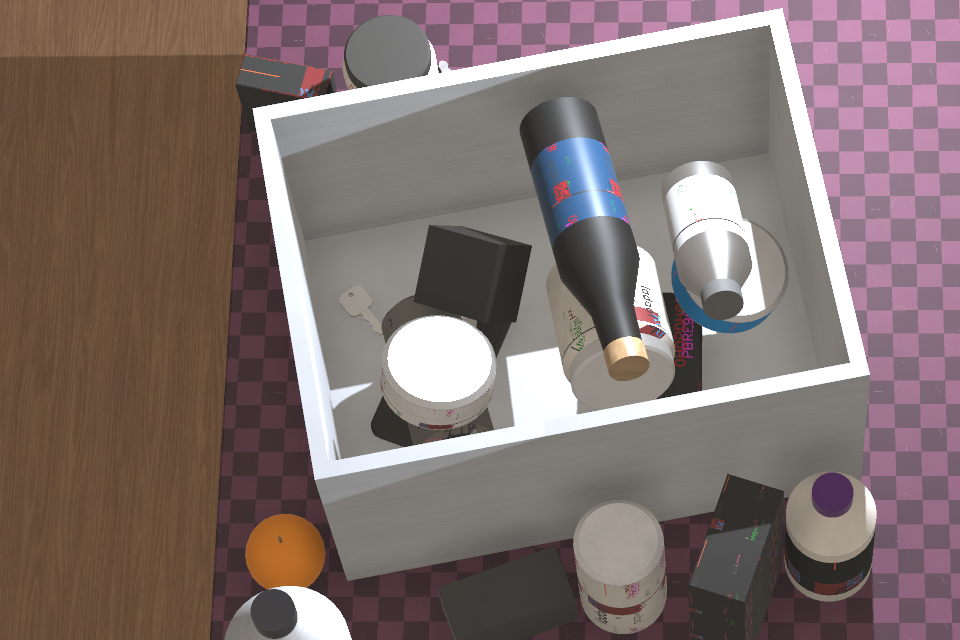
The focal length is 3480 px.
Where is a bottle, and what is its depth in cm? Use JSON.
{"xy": [707, 236], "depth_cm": 254.7}
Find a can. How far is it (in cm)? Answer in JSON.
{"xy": [438, 372], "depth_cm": 256.8}
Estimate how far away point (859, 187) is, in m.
2.77
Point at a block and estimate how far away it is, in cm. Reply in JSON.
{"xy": [472, 274], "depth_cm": 259.7}
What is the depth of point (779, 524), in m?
2.54
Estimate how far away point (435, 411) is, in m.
2.56
